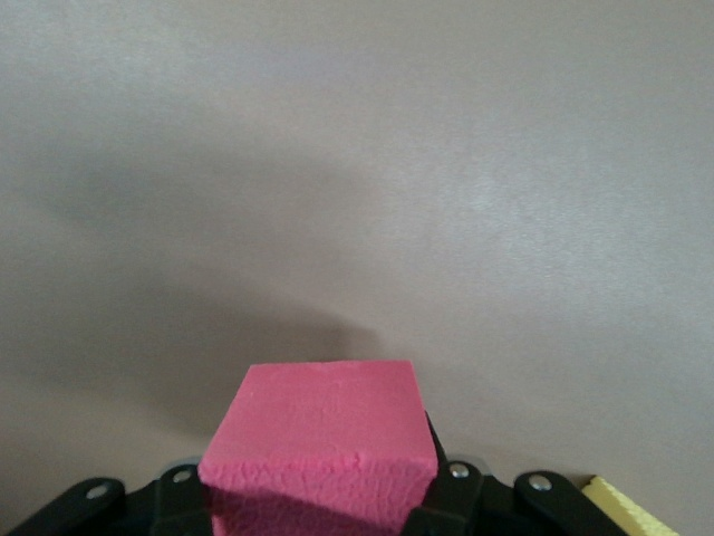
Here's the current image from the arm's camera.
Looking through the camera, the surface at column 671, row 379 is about 8.3 inches away.
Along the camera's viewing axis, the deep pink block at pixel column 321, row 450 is 4.3 inches out.
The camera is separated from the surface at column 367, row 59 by 7.1 inches.
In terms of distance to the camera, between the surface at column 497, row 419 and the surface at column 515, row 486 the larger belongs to the surface at column 497, row 419.
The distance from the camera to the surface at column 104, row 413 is 8.1 inches.
